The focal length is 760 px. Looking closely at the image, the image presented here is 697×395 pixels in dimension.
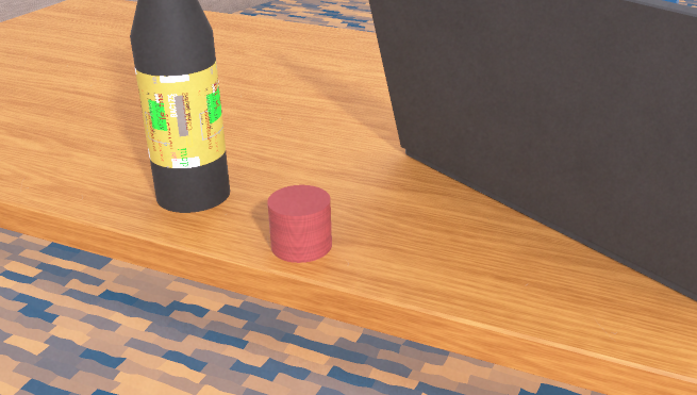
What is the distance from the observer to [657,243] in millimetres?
492

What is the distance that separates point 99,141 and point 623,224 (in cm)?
48.4

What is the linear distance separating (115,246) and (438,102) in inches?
10.93

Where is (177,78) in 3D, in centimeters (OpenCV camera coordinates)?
(-12.4, -8.7, 55.5)

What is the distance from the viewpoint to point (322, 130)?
0.743 m

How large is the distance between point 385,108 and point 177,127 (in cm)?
27.6

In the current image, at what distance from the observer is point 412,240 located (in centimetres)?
56.8

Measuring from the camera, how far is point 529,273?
528mm

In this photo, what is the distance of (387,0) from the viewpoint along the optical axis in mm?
580

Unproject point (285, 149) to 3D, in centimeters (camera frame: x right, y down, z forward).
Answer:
(-5.8, -4.5, 70.8)

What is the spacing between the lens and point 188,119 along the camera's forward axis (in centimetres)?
57.3

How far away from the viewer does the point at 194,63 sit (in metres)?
0.556

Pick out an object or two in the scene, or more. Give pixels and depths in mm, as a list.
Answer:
- bottle [177,79]: 556 mm
- laptop [601,117]: 469 mm
- cylinder [300,223]: 529 mm

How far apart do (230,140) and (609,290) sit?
1.255 feet

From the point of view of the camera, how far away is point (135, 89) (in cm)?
84.6
